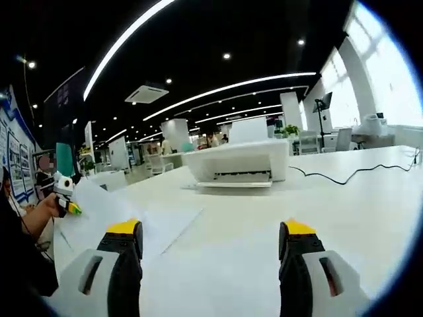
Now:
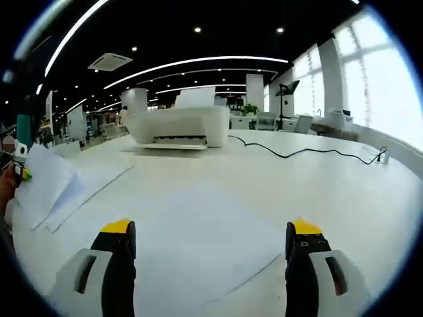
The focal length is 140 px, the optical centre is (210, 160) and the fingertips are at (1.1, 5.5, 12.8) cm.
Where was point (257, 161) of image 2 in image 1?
[321, 193]
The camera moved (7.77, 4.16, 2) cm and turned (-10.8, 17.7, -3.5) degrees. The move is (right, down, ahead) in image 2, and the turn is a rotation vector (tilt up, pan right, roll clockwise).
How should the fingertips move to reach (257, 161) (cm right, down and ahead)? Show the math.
In image 1: (321, 193)
Lens distortion: too large to triangulate
Depth by eye ≈ 35.6 cm
Right of the camera ≈ 12.4 cm
Down from the camera ≈ 0.2 cm
From the fingertips = (right, down, depth) − fingertips = (12.4, 0.2, 35.6) − (1.1, 5.5, 12.8) = (11.3, -5.3, 22.8) cm
Between the fingers? no
